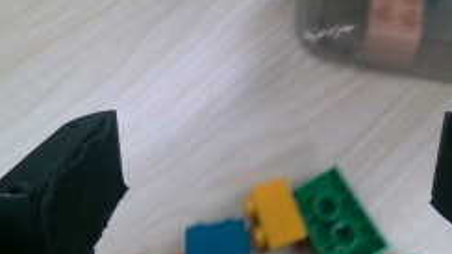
**Question:** If I put my fingers on the left side of the green brick at (347, 240), from the camera's view, are they between the green brick at (347, 240) and the orange plastic building brick at (278, 230)? Return JSON.
**Answer:** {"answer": "yes"}

**Question:** Suppose the robot is aiming for the orange plastic building brick at (278, 230) but is positioned above the green brick at (347, 240) by mistake. To fix this, should it move right or left? Return JSON.
**Answer:** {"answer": "left"}

